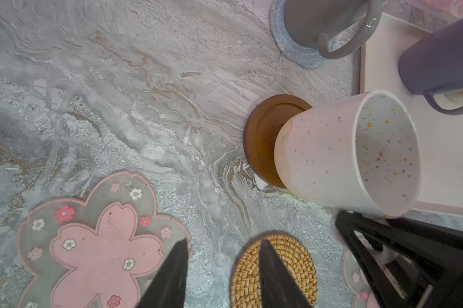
- I need to point straight at the rattan coaster at x=245, y=292. How much left/right, how much up/down? Measure in mm. A rough figure will do.
- right: 25mm and down: 162mm
- How far apart are the jaw tips and the flower coaster at x=95, y=245? Measure in mm. A rough figure will do.
- 171mm
- quick check: the brown coaster at x=280, y=106 left or right of the tool tip
- right
- Estimate the left/right move needed to align the gripper with the speckled white cup. Measure in mm. A rough figure will do.
- right: 85mm
